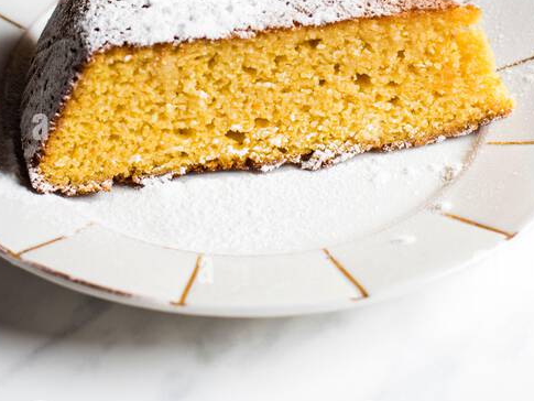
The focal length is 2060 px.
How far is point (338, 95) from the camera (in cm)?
52.7
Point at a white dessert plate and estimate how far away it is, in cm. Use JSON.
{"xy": [244, 212], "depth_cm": 50.4}
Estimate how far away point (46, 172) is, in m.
0.51
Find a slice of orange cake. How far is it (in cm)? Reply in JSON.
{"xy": [239, 68], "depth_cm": 52.1}
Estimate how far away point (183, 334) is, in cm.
49.9
